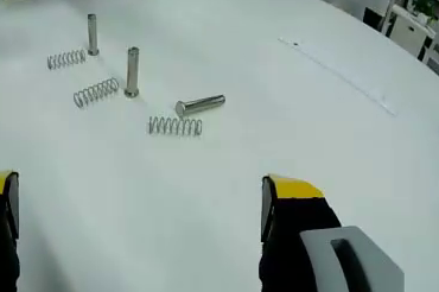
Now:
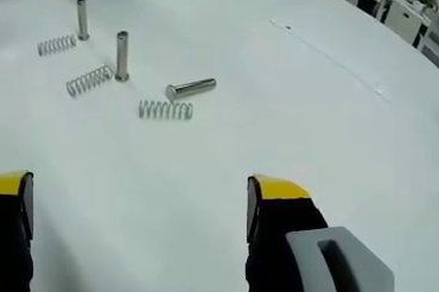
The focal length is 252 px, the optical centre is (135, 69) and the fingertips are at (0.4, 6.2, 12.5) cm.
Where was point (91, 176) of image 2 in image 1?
[99, 189]
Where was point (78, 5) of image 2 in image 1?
[89, 20]
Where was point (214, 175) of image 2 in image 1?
[223, 189]
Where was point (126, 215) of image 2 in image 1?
[134, 228]
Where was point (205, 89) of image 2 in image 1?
[214, 106]
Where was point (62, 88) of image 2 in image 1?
[69, 99]
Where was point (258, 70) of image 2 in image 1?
[266, 86]
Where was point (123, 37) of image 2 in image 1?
[134, 53]
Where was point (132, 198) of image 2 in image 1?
[140, 212]
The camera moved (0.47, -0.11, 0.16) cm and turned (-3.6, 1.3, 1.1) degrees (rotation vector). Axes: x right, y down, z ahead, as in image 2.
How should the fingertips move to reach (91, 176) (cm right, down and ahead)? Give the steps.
Same point in image 1: (99, 189)
Lens distortion: too large to triangulate
Estimated depth ≈ 19.1 cm
Right of the camera ≈ -3.6 cm
Down from the camera ≈ 8.7 cm
Offset = (right, down, depth) - fingertips = (-3.6, 8.7, 19.1) - (0.4, 6.2, 12.5) = (-4.0, 2.5, 6.6) cm
Is that point where the fingertips would close? no
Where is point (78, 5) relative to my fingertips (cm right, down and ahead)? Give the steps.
Same point in image 1: (89, 20)
Lens distortion: small
With the camera's turn undone = (89, 20) rotated by (3.6, -1.3, -1.1) degrees = (81, 4)
Shift in x = 81 - 78 = 3 px, too small to triangulate
Estimated depth ≈ 31.5 cm
Right of the camera ≈ -7.4 cm
Down from the camera ≈ -8.4 cm
Offset = (right, down, depth) - fingertips = (-7.4, -8.4, 31.5) - (0.4, 6.2, 12.5) = (-7.8, -14.6, 19.0) cm
Is that point where the fingertips would close? no
